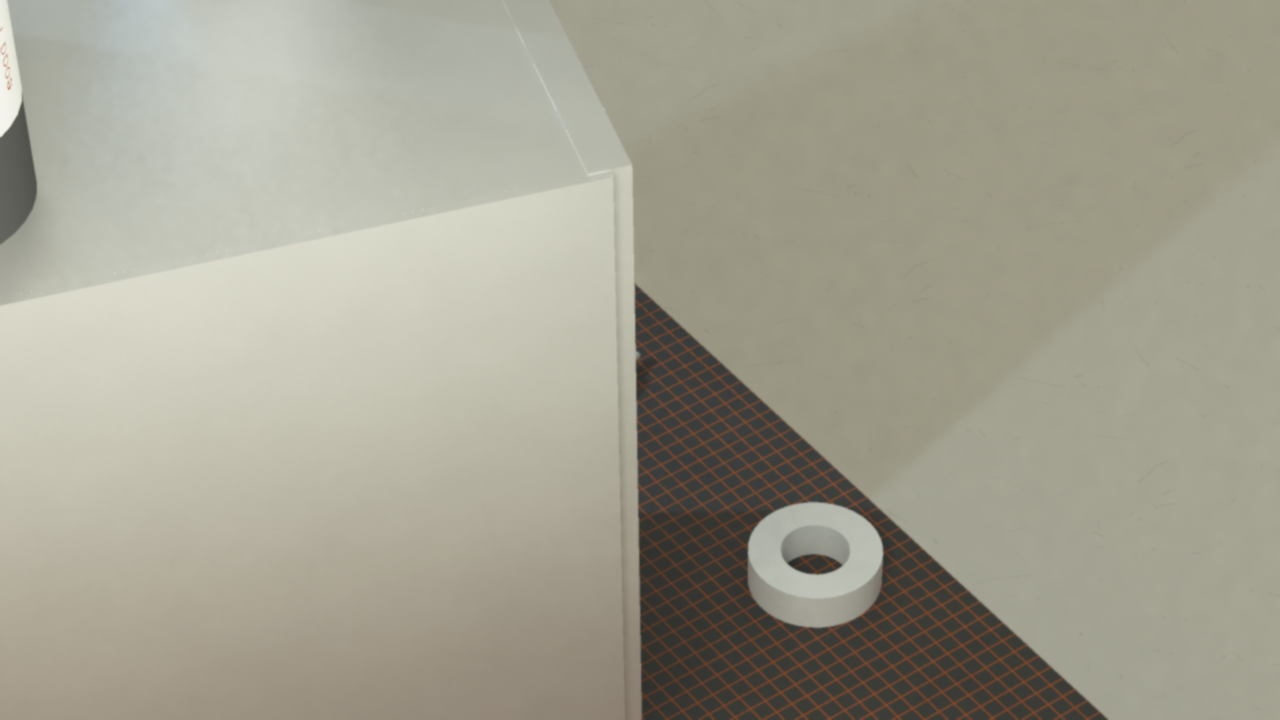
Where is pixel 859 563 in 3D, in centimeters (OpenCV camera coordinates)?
(10.0, 9.3, 158.5)

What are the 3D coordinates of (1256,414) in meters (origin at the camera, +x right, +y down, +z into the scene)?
(0.545, 0.048, 3.065)

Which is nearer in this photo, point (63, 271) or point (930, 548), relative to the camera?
point (63, 271)

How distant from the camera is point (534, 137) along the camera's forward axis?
118.3 centimetres

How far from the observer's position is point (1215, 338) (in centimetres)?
314.0

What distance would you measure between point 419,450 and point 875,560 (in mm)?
414

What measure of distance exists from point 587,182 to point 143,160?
0.497ft

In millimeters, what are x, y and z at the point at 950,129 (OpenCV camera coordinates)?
(302, -224, 3369)

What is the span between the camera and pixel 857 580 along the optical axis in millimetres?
1577

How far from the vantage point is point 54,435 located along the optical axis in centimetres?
116.4

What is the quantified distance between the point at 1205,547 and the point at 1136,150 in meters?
0.538

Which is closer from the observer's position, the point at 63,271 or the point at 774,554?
the point at 63,271

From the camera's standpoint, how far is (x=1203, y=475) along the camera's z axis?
3.008m

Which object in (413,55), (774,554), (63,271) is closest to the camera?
(63,271)

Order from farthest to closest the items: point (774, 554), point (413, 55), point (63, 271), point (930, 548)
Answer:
point (930, 548)
point (774, 554)
point (413, 55)
point (63, 271)

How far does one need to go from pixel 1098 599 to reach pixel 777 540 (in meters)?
1.347

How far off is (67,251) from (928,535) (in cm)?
187.7

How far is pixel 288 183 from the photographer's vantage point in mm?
1166

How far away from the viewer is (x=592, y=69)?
11.309ft

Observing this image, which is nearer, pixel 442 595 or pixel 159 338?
pixel 159 338

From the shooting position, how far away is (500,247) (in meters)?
1.171

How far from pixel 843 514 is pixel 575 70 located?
45.0 centimetres

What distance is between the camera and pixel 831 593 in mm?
1571
